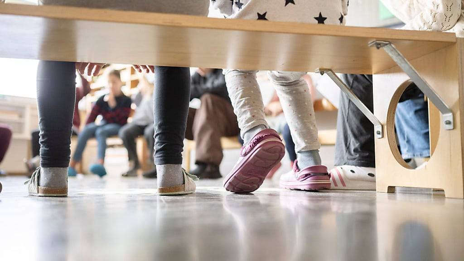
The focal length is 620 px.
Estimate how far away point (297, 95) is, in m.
1.697
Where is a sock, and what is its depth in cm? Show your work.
Location: (53, 178)
Edge pixels: (39, 178), (67, 177)
Span in pixels = √((67 − 39)² + (178 − 177)²) = 28 px
Actual span ≈ 6.6 cm
Depth = focal length × actual span / span in pixels = 620 × 6.6 / 28 = 146.1 cm
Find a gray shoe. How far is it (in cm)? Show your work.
Location: (42, 190)
Edge pixels: (26, 181), (65, 196)
Span in pixels = √((65 − 26)² + (196 − 181)²) = 42 px
Actual span ≈ 9.9 cm
Depth = focal length × actual span / span in pixels = 620 × 9.9 / 42 = 146.1 cm
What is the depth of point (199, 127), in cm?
346.9
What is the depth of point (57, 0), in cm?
135.5
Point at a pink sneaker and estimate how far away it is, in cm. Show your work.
Location: (255, 162)
Edge pixels: (233, 191), (277, 134)
Span in pixels = √((277 − 233)² + (191 − 134)²) = 72 px
Actual span ≈ 17.6 cm
Depth = focal length × actual span / span in pixels = 620 × 17.6 / 72 = 151.6 cm
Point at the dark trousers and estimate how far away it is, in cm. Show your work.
Location: (55, 111)
Edge pixels: (55, 166), (56, 61)
Span in pixels = √((56 − 55)² + (166 − 61)²) = 105 px
Actual span ≈ 24.6 cm
Depth = focal length × actual span / span in pixels = 620 × 24.6 / 105 = 145.3 cm
